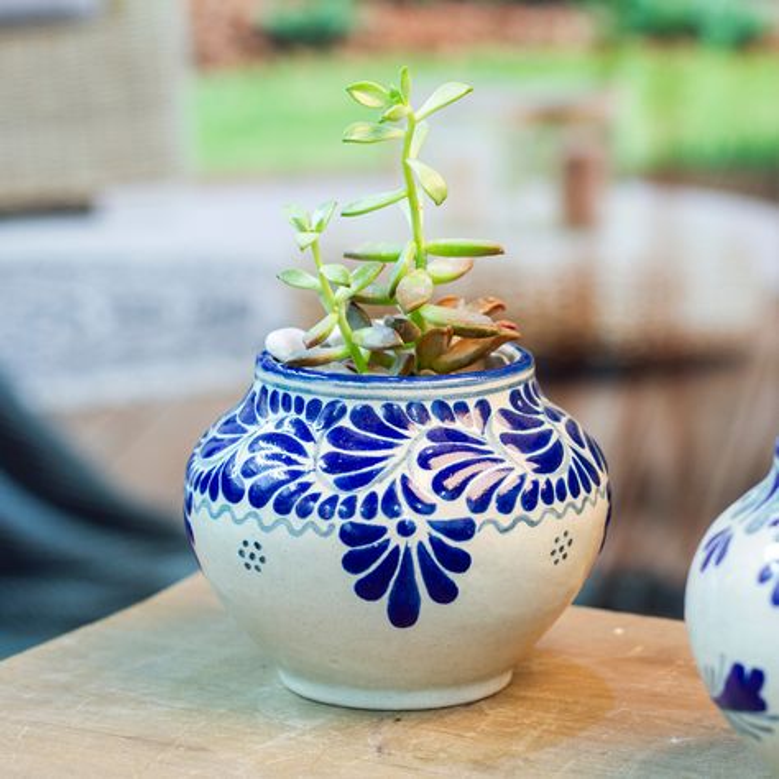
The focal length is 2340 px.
Can you tell how far the pot mouth is from the camera? Roughly is fine. Answer in a sentence.
Answer:
The depth is 81cm.
In this photo, does the succulent plant lie less than 200cm from the point the shot was taken from?
Answer:
yep
What is the depth value of the pot base? Roughly is fine. Tell me briefly.
Answer:
Estimated at 84cm.
how far the ceramic flower pot near [396, 528] from the pot mouth near [400, 383]
Roughly is fine. Tell me briefly.
Answer:
5cm or so.
Work out how far pixel [377, 557] is from the camera's viewpoint. Roughly is fine. Answer in a sentence.
Answer:
I'd estimate 80cm.
Need depth of the ceramic flower pot near [396, 528] from the camera. Roughly is fine. Answer in a sentence.
Answer:
It's about 80cm away.
What's the camera depth reading for pixel [497, 641]? Roughly is fine. Tell me briefly.
Answer:
Depth: 83cm.
